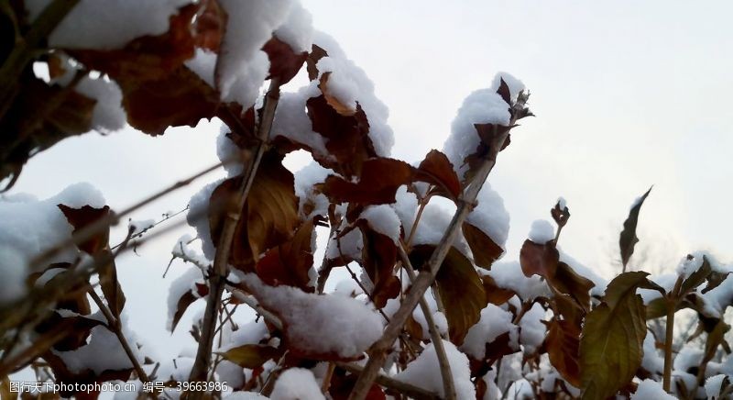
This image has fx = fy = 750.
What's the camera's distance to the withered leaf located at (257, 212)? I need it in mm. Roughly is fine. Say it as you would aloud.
three hundred sixty-eight millimetres
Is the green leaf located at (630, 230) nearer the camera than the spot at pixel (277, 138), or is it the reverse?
the spot at pixel (277, 138)
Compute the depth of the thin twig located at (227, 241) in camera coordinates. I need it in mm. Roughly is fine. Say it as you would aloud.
three hundred forty-eight millimetres
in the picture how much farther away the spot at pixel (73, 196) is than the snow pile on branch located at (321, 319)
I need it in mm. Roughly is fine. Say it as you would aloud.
ninety-five millimetres
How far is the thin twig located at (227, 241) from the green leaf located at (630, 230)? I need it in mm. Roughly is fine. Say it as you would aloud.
two hundred eighty millimetres
